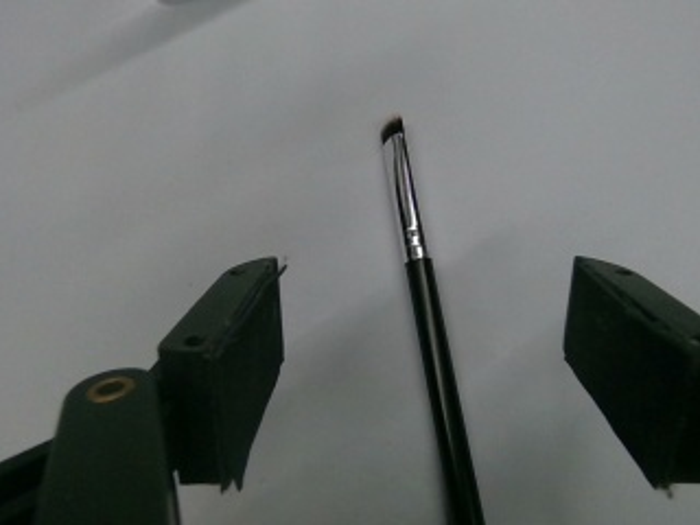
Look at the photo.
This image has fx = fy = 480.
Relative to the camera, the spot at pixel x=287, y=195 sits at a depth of 5.8 inches.
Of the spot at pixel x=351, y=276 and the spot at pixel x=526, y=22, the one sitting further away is the spot at pixel x=526, y=22.
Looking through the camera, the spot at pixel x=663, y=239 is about 5.1 inches away.
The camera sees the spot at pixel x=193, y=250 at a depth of 5.7 inches.
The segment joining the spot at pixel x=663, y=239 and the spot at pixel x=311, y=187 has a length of 4.1 inches.
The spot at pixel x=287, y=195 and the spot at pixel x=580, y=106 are 3.9 inches apart.
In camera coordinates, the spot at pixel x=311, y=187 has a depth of 5.8 inches.
